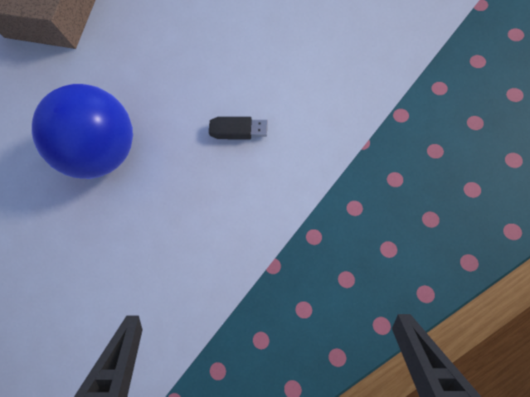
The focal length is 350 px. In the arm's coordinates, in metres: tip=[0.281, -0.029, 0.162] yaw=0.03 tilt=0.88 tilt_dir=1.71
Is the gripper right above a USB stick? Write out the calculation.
USB stick: pixel (237, 128)
Where the gripper would land if lowered vertically: (276, 302)
Error right in the image ~ -0.023 m
Error up in the image ~ 0.126 m
Image right, in the arm's axes = (cos(yaw), sin(yaw)) = (cos(0.03), sin(0.03)) = (1.000, 0.030)
Image up, in the arm's axes = (-sin(yaw), cos(yaw)) = (-0.030, 1.000)
Move = error right * image right + error up * image up = -0.023 * (1.000, 0.030) + 0.126 * (-0.030, 1.000) = (-0.027, 0.125) m
Target = tip + move = (0.281, -0.029) + (-0.027, 0.125) = (0.254, 0.096) m
Distance to move = sqrt((-0.027)**2 + 0.125**2) = 0.128 m
Lined up (within 0.02 m)? 0.128 >= 0.02, so no
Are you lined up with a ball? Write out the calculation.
Ball: pixel (82, 131)
Where the gripper would land if lowered vertically: (276, 302)
Error right in the image ~ -0.116 m
Error up in the image ~ 0.107 m
Image right, in the arm's axes = (cos(yaw), sin(yaw)) = (cos(0.03), sin(0.03)) = (1.000, 0.030)
Image up, in the arm's axes = (-sin(yaw), cos(yaw)) = (-0.030, 1.000)
Move = error right * image right + error up * image up = -0.116 * (1.000, 0.030) + 0.107 * (-0.030, 1.000) = (-0.119, 0.104) m
Target = tip + move = (0.281, -0.029) + (-0.119, 0.104) = (0.162, 0.075) m
Distance to move = sqrt((-0.119)**2 + 0.104**2) = 0.158 m
Lined up (within 0.02 m)? 0.158 >= 0.02, so no
